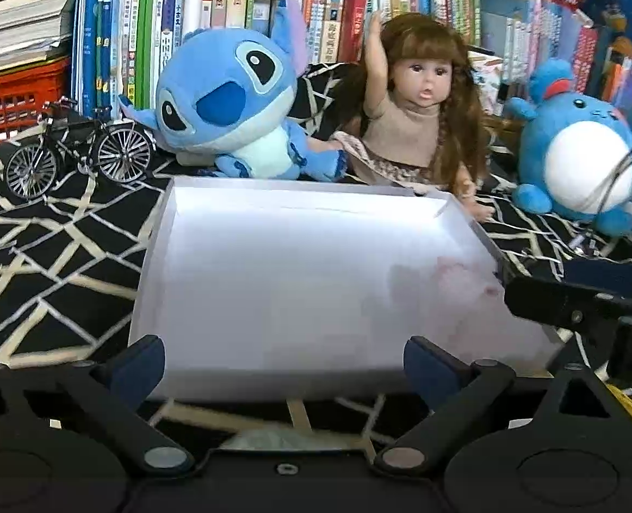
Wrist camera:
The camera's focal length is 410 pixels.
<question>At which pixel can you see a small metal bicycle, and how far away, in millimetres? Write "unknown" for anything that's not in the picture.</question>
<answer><77, 154>, 388 mm</answer>
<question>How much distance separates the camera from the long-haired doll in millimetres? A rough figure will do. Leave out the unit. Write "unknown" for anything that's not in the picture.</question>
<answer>437</answer>
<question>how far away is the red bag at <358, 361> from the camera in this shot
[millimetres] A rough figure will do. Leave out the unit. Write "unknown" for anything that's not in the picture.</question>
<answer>unknown</answer>
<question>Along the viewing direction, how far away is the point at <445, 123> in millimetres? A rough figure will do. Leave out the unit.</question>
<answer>449</answer>
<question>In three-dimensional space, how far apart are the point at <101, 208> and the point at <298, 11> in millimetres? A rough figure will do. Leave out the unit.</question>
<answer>299</answer>
